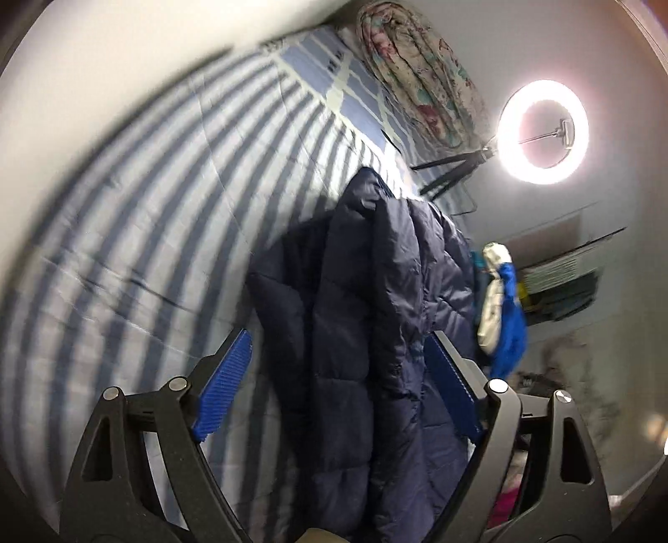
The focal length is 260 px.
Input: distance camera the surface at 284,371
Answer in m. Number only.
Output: 0.134
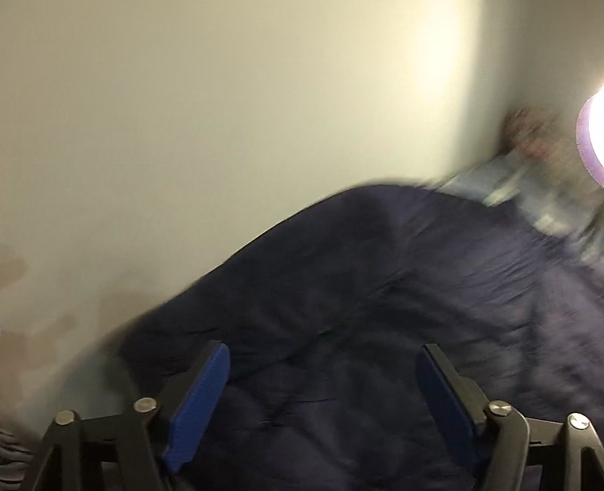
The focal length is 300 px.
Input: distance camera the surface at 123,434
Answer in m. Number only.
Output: 0.061
